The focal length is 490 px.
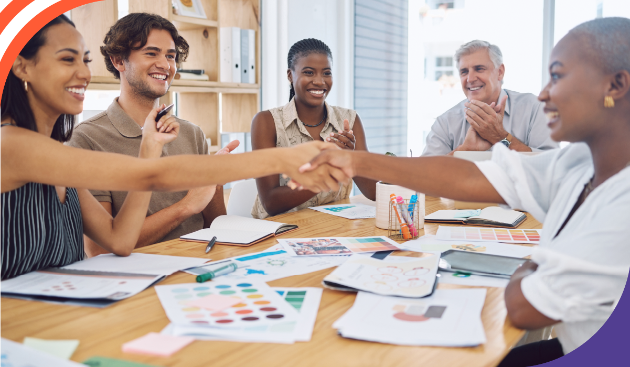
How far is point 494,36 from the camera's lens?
374 cm

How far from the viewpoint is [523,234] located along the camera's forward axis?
159 centimetres

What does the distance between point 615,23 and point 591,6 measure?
3064 millimetres

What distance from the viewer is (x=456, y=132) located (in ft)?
9.17

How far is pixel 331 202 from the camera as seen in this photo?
2.30m

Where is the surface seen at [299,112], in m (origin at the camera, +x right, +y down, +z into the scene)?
(-0.08, -0.38, 2.57)

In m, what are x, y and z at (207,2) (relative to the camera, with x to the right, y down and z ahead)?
(-0.70, -1.18, 3.18)

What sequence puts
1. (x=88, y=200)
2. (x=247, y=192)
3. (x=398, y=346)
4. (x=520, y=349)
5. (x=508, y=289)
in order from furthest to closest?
1. (x=247, y=192)
2. (x=88, y=200)
3. (x=520, y=349)
4. (x=508, y=289)
5. (x=398, y=346)

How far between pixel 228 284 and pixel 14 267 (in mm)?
539

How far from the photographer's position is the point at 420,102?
4301 millimetres

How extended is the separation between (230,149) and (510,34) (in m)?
2.75

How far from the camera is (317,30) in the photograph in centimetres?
401

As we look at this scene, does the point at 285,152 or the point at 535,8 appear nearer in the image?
the point at 285,152

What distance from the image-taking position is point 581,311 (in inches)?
32.9

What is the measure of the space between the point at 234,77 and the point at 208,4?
0.49 meters

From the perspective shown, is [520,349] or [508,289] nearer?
[508,289]

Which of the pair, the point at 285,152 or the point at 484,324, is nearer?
the point at 484,324

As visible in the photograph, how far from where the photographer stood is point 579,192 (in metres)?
0.98

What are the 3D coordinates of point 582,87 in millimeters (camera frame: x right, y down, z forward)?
(507, -182, 921)

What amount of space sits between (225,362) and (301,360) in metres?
0.12

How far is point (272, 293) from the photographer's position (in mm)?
1037

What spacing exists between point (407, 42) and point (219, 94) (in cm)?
190

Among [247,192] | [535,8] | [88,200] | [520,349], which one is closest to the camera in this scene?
[520,349]
